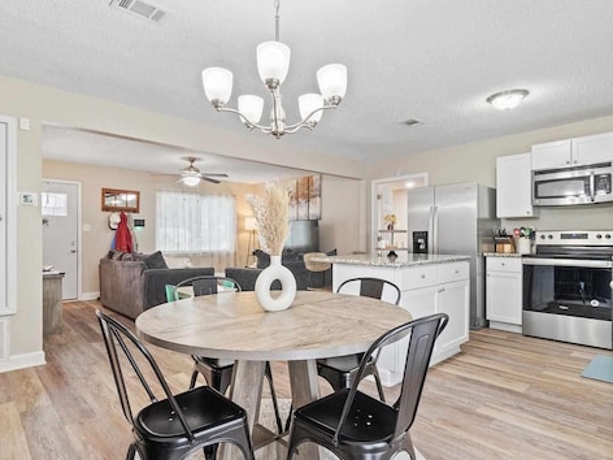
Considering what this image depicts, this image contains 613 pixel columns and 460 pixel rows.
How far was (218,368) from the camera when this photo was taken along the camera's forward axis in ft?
5.93

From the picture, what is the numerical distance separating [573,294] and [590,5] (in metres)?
2.83

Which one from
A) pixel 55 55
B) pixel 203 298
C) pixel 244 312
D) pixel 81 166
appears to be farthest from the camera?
pixel 81 166

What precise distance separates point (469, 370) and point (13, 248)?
3750mm

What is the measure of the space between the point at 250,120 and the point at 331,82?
0.57 meters

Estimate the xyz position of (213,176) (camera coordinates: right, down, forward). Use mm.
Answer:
(-1553, -895, 6575)

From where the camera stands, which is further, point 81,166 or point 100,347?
point 81,166

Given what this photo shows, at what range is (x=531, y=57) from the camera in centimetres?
285

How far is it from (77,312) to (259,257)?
2.64m

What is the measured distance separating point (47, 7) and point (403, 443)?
8.93 ft

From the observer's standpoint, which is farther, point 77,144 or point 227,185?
point 227,185

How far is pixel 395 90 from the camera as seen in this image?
136 inches

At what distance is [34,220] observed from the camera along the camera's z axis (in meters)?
3.24

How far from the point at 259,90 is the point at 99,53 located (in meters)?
1.21

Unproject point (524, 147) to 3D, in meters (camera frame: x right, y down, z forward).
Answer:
(2.58, -0.98, 4.84)

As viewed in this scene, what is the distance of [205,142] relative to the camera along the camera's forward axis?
14.2 ft

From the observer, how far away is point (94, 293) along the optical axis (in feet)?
21.9

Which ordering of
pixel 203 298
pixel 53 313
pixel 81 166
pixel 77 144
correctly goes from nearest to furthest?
pixel 203 298 < pixel 53 313 < pixel 77 144 < pixel 81 166

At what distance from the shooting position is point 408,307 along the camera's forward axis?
291 cm

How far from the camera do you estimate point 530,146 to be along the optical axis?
15.7 ft

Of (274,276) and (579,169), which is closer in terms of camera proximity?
(274,276)

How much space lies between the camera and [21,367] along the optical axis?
122 inches

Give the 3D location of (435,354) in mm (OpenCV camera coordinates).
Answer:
(1026, 991, 3188)
